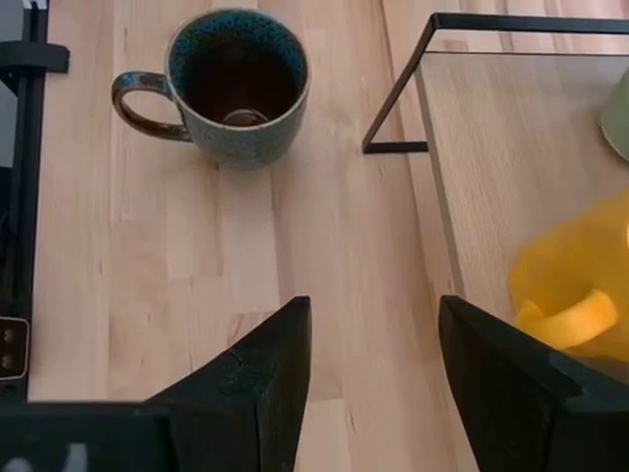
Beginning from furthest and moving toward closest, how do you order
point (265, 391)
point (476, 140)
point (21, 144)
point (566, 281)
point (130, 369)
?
point (21, 144) → point (130, 369) → point (476, 140) → point (566, 281) → point (265, 391)

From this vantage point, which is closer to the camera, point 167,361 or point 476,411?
point 476,411

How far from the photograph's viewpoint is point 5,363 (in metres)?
0.307

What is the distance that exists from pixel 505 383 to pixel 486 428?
0.046 feet

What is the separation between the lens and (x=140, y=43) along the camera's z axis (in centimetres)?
42.5

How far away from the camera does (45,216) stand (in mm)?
370

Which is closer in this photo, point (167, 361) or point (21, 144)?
point (167, 361)

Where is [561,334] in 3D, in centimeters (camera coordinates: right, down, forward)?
(9.7, 3.9, 16.2)

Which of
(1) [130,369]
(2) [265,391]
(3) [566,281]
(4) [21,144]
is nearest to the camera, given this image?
(2) [265,391]

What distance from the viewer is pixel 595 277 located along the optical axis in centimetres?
17.0

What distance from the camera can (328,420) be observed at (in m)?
0.351

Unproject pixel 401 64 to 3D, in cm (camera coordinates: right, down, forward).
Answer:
(9.5, -18.4, 45.7)

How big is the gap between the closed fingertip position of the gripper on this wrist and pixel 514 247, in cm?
17.8

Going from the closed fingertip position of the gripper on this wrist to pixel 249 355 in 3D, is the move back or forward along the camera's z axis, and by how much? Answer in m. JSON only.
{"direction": "back", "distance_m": 0.033}

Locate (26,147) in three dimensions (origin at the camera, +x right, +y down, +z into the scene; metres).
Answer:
(-0.248, -0.076, 0.384)

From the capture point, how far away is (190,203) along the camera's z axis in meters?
0.387

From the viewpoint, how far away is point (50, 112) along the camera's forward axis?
396 mm

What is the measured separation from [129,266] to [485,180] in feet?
0.944

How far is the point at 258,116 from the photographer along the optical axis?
15.86 inches

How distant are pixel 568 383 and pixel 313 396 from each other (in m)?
0.318

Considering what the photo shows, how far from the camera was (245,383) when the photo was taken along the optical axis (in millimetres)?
66

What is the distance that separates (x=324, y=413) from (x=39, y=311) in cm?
24.1

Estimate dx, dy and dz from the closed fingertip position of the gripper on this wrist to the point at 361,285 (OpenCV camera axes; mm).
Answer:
(25, 25, 277)

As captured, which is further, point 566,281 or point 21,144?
point 21,144

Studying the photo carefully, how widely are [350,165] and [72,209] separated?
247 mm

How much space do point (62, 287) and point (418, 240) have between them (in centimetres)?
30.8

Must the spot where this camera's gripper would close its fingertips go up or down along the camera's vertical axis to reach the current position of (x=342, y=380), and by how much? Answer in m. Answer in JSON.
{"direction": "down", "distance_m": 0.104}
